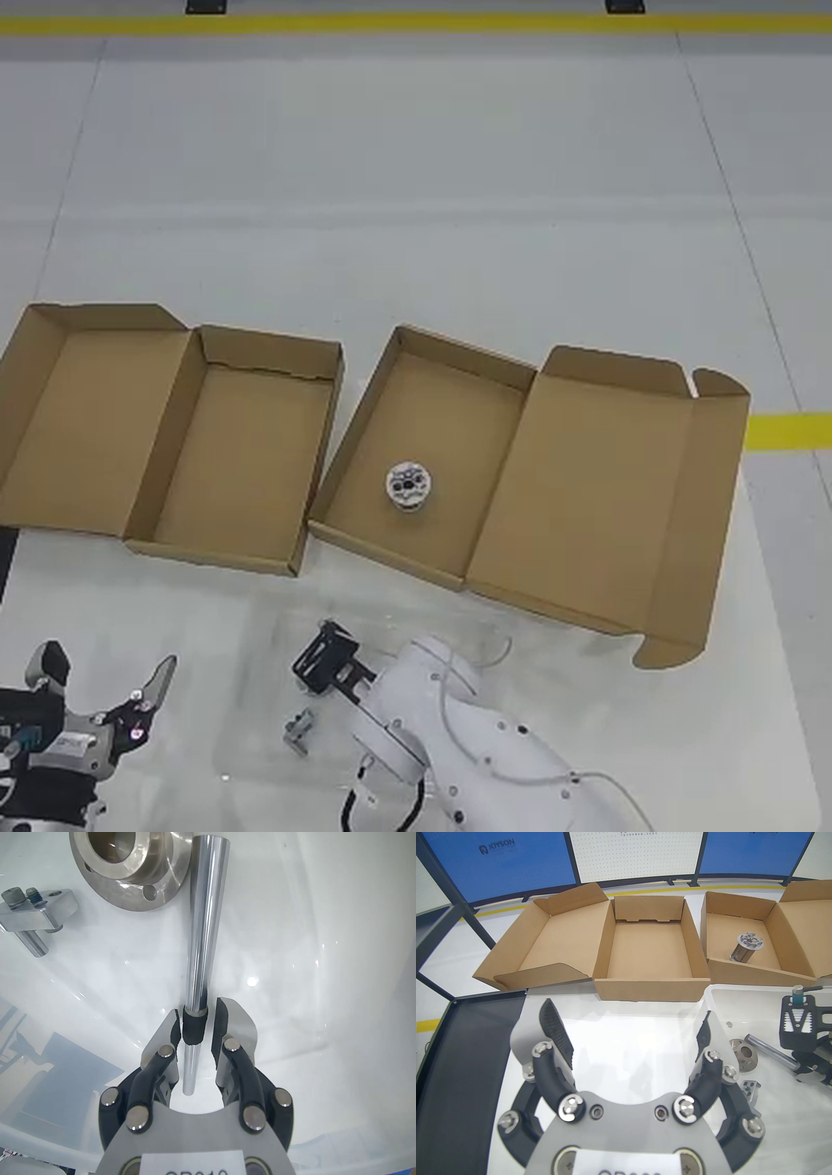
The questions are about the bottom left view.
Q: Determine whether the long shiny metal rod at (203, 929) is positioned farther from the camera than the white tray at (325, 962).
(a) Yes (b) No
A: b
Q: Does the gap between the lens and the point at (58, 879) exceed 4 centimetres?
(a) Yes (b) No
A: a
